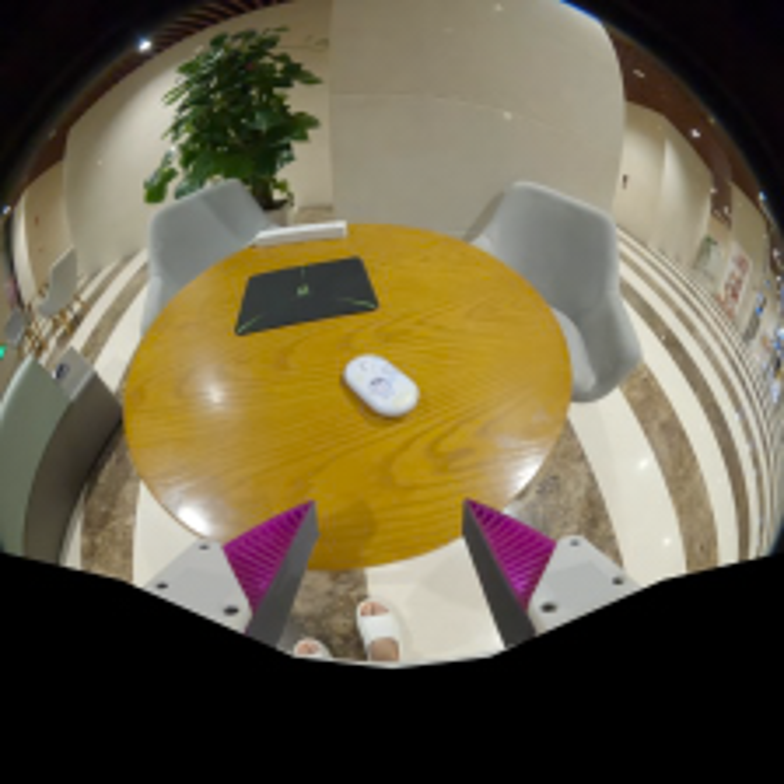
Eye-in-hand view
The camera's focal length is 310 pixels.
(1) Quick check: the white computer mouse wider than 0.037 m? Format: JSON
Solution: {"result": true}
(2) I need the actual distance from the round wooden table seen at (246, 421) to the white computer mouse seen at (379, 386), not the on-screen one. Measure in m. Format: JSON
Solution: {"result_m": 0.174}
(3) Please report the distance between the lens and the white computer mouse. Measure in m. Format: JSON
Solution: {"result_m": 0.363}
